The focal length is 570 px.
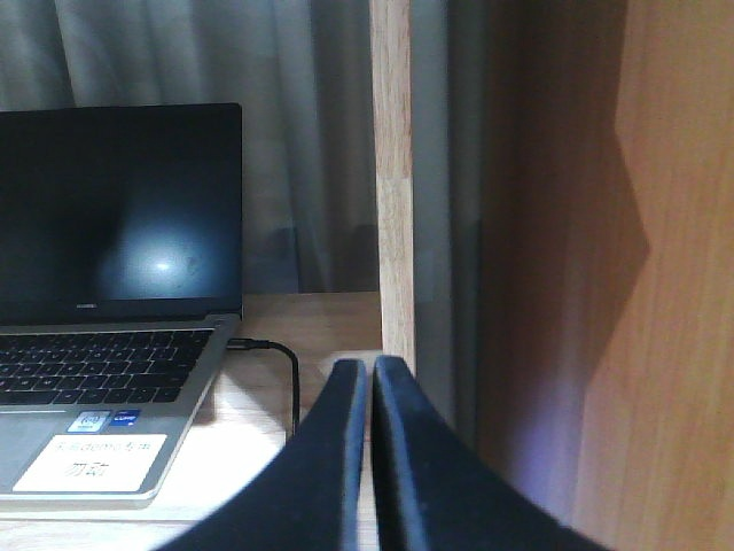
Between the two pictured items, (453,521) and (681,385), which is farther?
(681,385)

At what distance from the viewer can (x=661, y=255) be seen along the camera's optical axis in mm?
361

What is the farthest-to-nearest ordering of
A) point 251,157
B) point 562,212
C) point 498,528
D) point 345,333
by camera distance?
1. point 251,157
2. point 345,333
3. point 562,212
4. point 498,528

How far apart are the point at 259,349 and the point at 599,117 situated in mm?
341

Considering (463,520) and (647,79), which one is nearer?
(463,520)

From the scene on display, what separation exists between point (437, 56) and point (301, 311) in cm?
31.6

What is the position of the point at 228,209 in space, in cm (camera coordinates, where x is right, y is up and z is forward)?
(-13.4, 4.9, 56.0)

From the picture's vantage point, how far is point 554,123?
0.492 meters

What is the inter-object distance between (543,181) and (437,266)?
0.220 meters

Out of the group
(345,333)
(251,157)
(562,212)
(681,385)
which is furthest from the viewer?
(251,157)

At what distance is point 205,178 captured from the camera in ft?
1.849

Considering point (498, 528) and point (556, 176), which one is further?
point (556, 176)

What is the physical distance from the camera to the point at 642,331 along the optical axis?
384 mm

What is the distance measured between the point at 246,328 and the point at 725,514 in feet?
1.310

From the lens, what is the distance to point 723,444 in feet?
1.049

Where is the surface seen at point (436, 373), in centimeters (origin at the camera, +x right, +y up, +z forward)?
(9.9, -15.9, 78.2)

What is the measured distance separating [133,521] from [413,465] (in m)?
0.342

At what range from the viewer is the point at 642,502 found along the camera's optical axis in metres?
0.397

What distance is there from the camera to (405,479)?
0.242 feet

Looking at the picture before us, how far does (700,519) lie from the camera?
1.132 ft

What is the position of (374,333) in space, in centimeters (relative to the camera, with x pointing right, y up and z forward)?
(1.0, -7.2, 54.3)

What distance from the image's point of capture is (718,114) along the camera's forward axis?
304 millimetres
